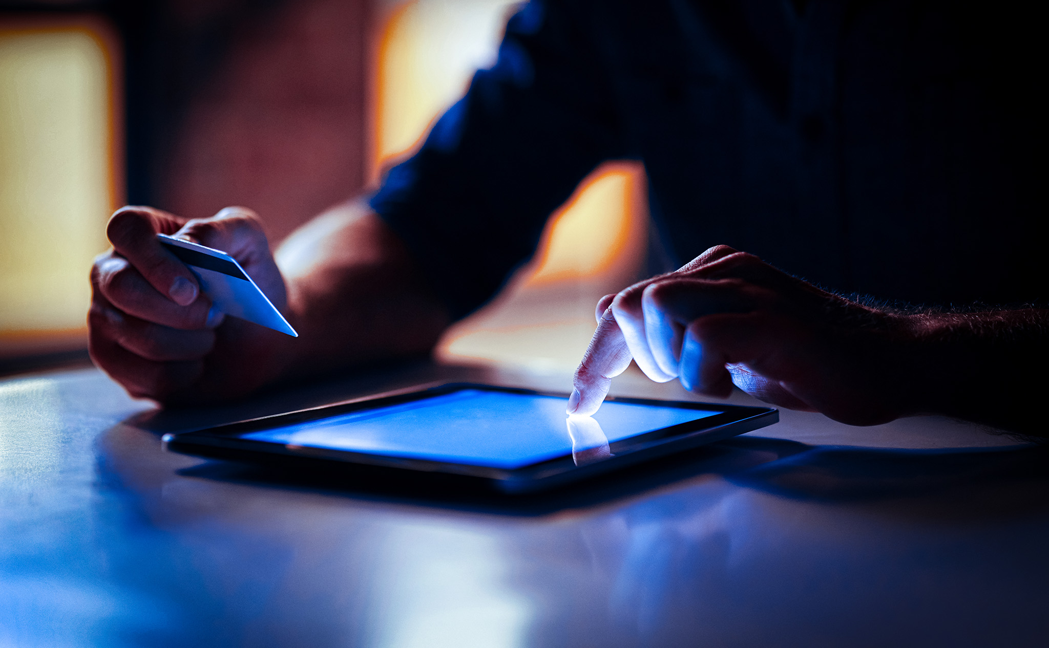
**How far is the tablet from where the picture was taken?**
~58.4cm.

